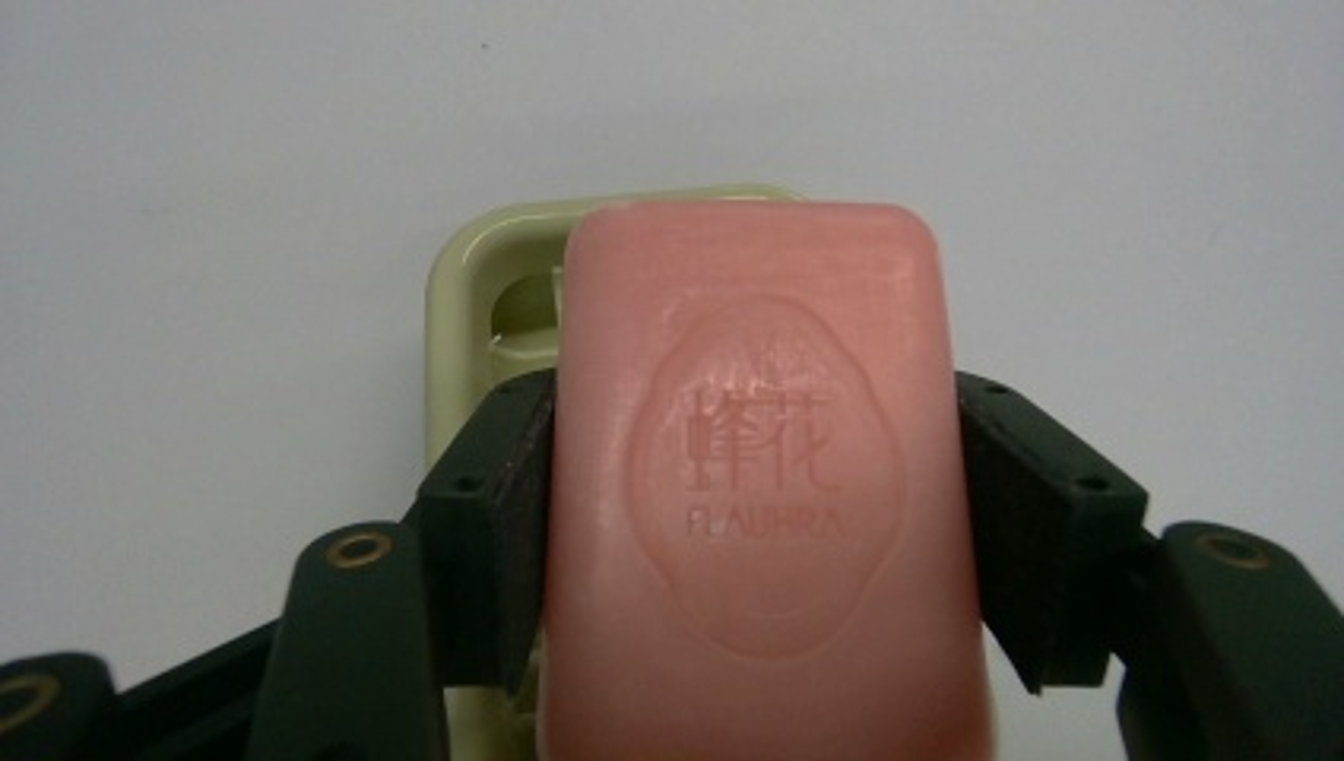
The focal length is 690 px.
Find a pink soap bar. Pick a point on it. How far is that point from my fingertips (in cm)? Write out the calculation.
Where the fingertips would meet: pixel (731, 426), depth ≈ 11.4 cm
Pink soap bar: pixel (762, 613), depth ≈ 7.4 cm
Forward = object depth - fingertip depth = 7.4 - 11.4 = -4.0 cm
Right of the fingertips ≈ 0.0 cm
Down from the fingertips ≈ 1.8 cm
Straight-line distance = √(forward² + right² + down²) = √((-4.0)² + 0.0² + 1.8²) = 4.4 cm
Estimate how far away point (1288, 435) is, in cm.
16.1
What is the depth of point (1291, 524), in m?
0.152
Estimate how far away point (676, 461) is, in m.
0.078
